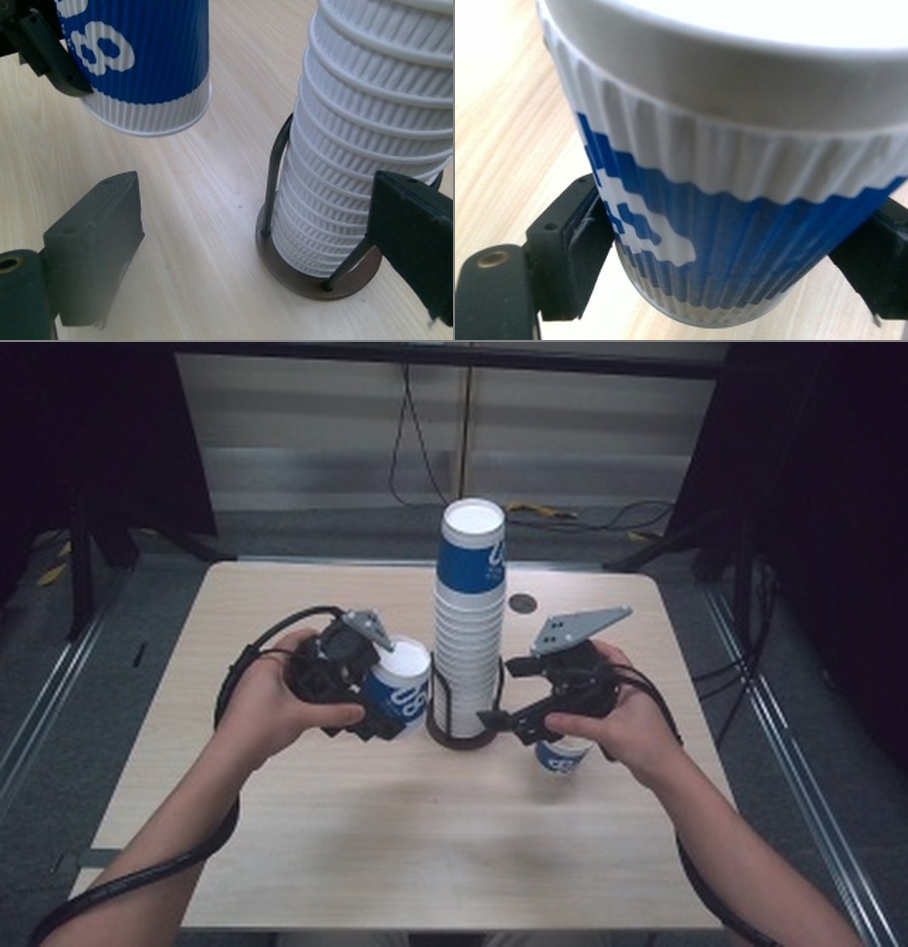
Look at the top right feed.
[INFO] the point at (551, 326) camera range: 23.6 cm
[INFO] farther from lens, the point at (499, 98) or the blue-and-white ribbed paper cup seen at (726, 234): The point at (499, 98)
[INFO] farther from viewpoint the point at (476, 87) vs the point at (887, 156): The point at (476, 87)
[INFO] viewer distance to the point at (750, 111): 3.9 cm
[INFO] nearer to lens (the point at (678, 244) / the point at (537, 31)): The point at (678, 244)
